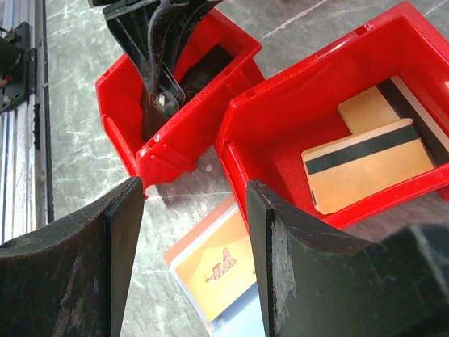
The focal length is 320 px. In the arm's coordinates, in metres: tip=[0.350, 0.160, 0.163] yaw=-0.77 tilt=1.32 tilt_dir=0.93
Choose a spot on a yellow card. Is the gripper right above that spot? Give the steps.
Yellow card: pixel (220, 267)
Going straight down, the gripper lands at: (281, 228)
Gap right in the image: about -0.051 m
Gap up in the image: about -0.033 m
Image right, in the arm's axes = (cos(yaw), sin(yaw)) = (cos(-0.77), sin(-0.77)) = (0.718, -0.696)
Image up, in the arm's axes = (-sin(yaw), cos(yaw)) = (0.696, 0.718)
Move = gap right * image right + gap up * image up = -0.051 * (0.718, -0.696) + (-0.033) * (0.696, 0.718) = (-0.060, 0.012) m
Target = tip + move = (0.350, 0.160) + (-0.060, 0.012) = (0.290, 0.172) m
Length of the move = sqrt((-0.060)^2 + 0.012^2) = 0.061 m
Lined up (within 0.02 m)? 0.061 >= 0.02, so no
